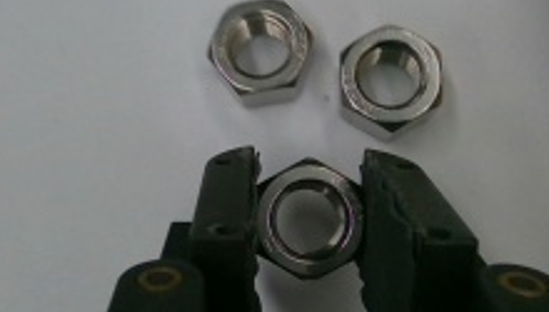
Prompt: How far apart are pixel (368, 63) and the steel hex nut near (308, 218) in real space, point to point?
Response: My estimate is 43 millimetres.

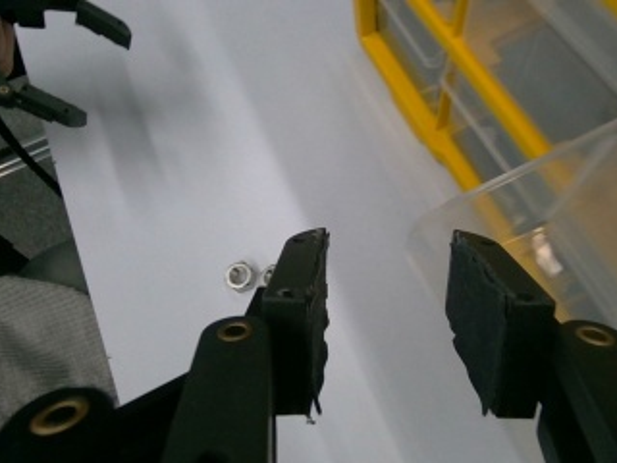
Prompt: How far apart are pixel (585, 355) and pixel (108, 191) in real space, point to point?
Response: My estimate is 410 millimetres.

